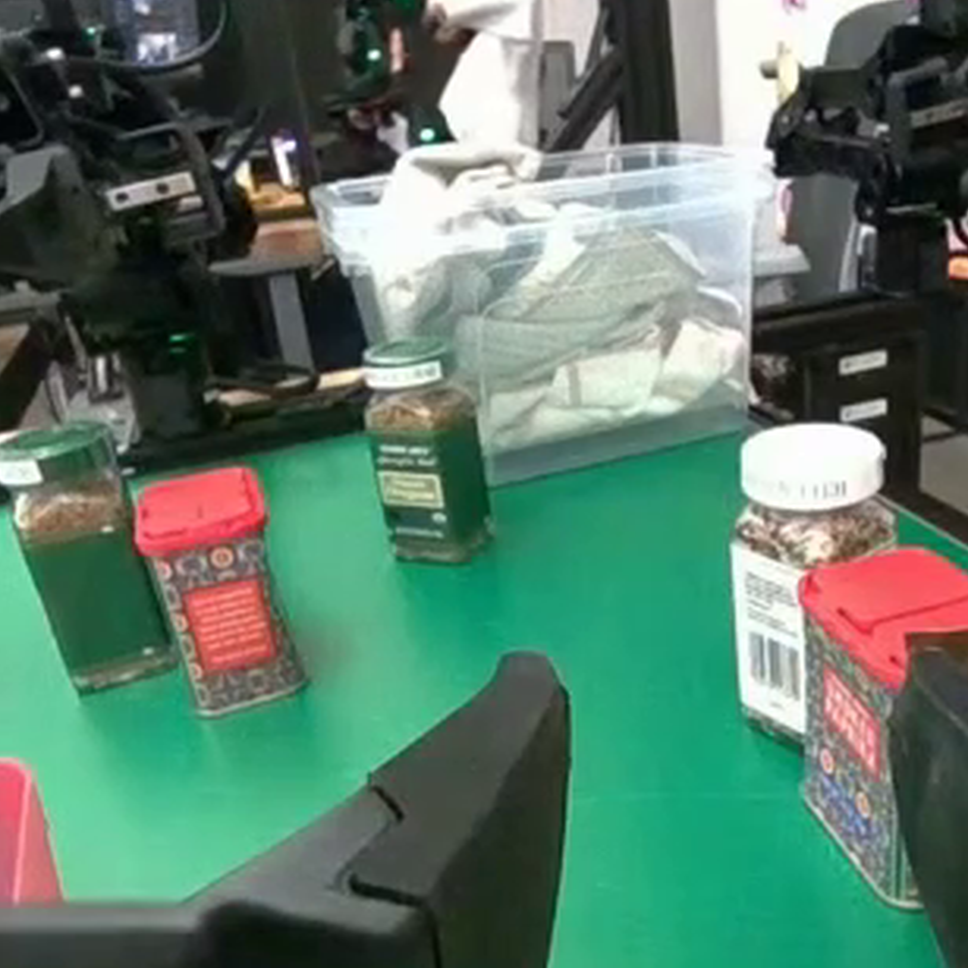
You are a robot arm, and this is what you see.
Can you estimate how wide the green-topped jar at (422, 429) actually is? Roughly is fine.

around 55 millimetres

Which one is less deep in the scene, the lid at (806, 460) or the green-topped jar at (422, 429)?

the lid

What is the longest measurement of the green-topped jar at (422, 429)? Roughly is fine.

around 123 millimetres

